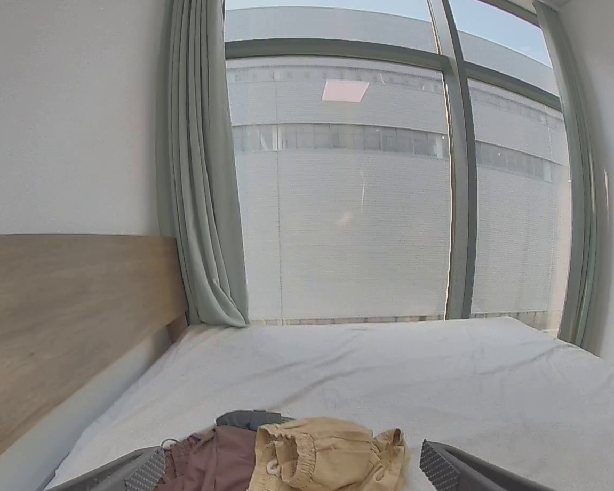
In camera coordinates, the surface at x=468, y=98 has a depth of 1.5 meters.
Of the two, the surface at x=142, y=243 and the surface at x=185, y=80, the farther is the surface at x=185, y=80.
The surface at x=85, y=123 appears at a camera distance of 0.7 meters.
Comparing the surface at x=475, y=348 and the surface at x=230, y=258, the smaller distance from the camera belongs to the surface at x=475, y=348.
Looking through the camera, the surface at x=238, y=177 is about 1.6 meters away.
